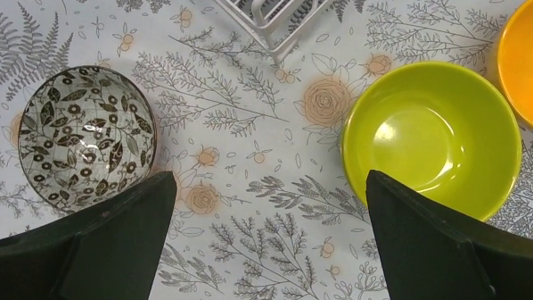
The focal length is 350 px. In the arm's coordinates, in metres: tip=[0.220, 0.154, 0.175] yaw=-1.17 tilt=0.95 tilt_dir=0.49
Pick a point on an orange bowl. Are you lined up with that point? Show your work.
Orange bowl: at (527, 54)
Going straight down, the gripper lands at: (294, 169)
Gap right in the picture ≈ 0.186 m
Gap up in the picture ≈ 0.091 m
Picture right, in the arm's axes = (cos(yaw), sin(yaw)) = (cos(-1.17), sin(-1.17)) = (0.390, -0.921)
Picture up, in the arm's axes = (-sin(yaw), cos(yaw)) = (0.921, 0.390)
Move = gap right × picture right + gap up × picture up = 0.186 × (0.390, -0.921) + 0.091 × (0.921, 0.390) = (0.156, -0.136) m
Goal = tip + move = (0.220, 0.154) + (0.156, -0.136) = (0.376, 0.018) m
Length of the move = √(0.156² + (-0.136)²) = 0.207 m
Lined up (within 0.02 m)? 0.207 ≥ 0.02, so no
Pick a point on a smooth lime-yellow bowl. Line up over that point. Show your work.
Smooth lime-yellow bowl: at (431, 125)
Going straight down, the gripper lands at: (294, 169)
Gap right in the picture ≈ 0.107 m
Gap up in the picture ≈ 0.034 m
Picture right, in the arm's axes = (cos(yaw), sin(yaw)) = (cos(-1.17), sin(-1.17)) = (0.390, -0.921)
Picture up, in the arm's axes = (-sin(yaw), cos(yaw)) = (0.921, 0.390)
Move = gap right × picture right + gap up × picture up = 0.107 × (0.390, -0.921) + 0.034 × (0.921, 0.390) = (0.073, -0.085) m
Goal = tip + move = (0.220, 0.154) + (0.073, -0.085) = (0.293, 0.069) m
Length of the move = √(0.073² + (-0.085)²) = 0.112 m
Already lined up (within 0.02 m)? 0.112 ≥ 0.02, so no
